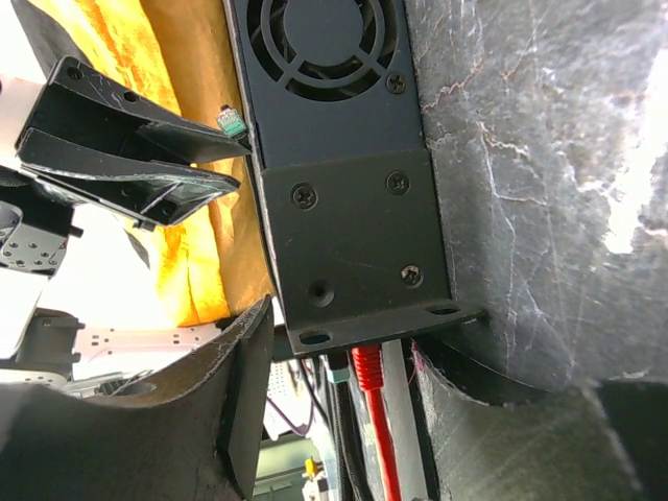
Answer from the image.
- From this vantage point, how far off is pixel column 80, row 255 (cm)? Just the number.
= 80.6
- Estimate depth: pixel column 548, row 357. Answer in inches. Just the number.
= 2.9
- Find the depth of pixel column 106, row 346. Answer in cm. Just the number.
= 55.7
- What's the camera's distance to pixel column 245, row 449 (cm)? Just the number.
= 10.0
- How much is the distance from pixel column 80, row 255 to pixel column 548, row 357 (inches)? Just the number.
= 35.8
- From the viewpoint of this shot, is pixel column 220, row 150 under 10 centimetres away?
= No.
